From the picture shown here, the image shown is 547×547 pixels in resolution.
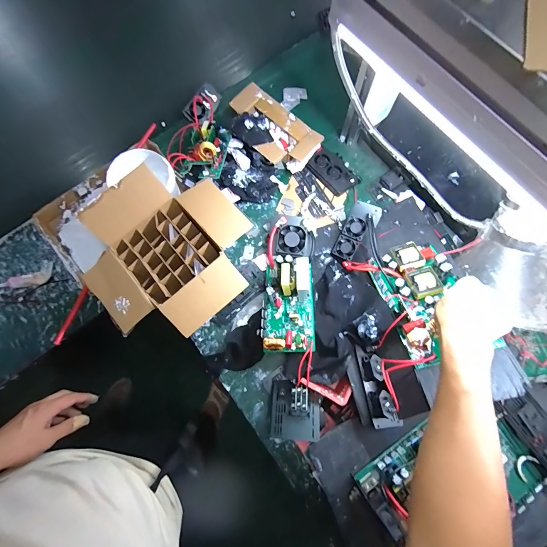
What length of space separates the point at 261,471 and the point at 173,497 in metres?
0.426

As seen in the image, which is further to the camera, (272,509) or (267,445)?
(272,509)

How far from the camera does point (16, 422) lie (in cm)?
41.4

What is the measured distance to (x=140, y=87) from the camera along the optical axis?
155.0cm

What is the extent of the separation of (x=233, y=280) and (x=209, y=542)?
68.9cm

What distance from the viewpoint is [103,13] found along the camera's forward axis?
120.3cm

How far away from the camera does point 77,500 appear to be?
324 millimetres

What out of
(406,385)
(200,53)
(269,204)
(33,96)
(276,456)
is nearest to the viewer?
(406,385)

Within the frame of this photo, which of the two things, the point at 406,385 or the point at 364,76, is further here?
the point at 364,76

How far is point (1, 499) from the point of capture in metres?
0.317

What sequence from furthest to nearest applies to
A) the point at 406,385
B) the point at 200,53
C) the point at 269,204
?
the point at 200,53 > the point at 269,204 > the point at 406,385

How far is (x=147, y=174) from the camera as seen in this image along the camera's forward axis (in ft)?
1.595

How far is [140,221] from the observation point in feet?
1.701

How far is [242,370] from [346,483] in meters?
0.266

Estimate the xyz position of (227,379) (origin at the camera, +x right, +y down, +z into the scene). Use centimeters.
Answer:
(-9.3, 21.8, 58.9)

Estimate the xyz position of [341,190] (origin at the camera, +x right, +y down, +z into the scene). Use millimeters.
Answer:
(159, -192, 670)

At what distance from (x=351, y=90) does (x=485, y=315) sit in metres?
0.400

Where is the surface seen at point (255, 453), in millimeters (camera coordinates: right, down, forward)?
(-55, 540, 862)

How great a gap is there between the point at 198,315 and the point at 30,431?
0.278 m

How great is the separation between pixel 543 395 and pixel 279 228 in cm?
62.0

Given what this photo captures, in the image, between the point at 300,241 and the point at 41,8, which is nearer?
the point at 300,241

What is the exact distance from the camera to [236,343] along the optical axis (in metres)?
0.566

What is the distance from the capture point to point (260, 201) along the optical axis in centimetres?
66.5
